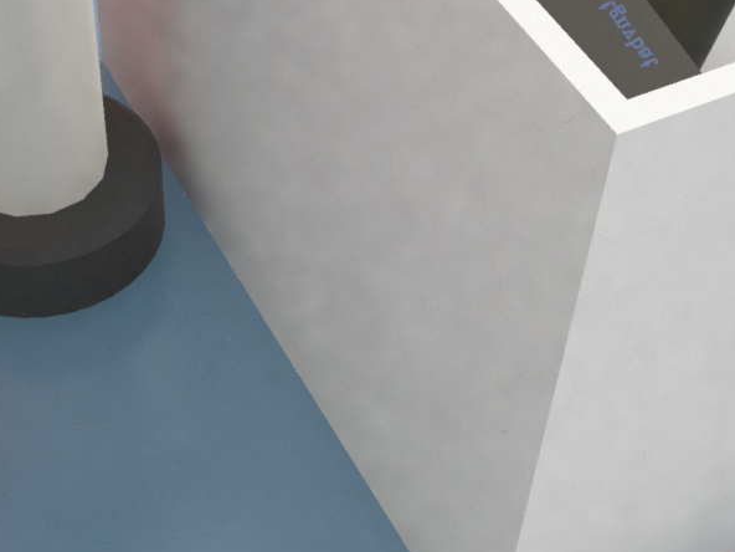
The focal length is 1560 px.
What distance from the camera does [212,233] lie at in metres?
0.568

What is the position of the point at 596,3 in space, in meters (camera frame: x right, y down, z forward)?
(0.065, -0.077, 0.441)

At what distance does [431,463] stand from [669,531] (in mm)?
73

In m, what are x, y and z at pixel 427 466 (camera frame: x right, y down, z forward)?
(0.017, 0.055, 0.448)

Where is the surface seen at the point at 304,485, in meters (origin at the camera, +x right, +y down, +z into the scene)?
(-0.020, 0.067, 0.502)

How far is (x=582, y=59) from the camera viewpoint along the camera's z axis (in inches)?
12.21

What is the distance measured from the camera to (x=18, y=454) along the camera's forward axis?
50.3cm

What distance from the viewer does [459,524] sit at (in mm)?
440

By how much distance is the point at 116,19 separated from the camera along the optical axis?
590 mm

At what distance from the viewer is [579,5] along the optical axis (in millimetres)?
442

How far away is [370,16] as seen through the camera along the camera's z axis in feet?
1.248

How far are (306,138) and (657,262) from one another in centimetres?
14.1

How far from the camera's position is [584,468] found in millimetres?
394

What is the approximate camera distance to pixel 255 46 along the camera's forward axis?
1.514 feet
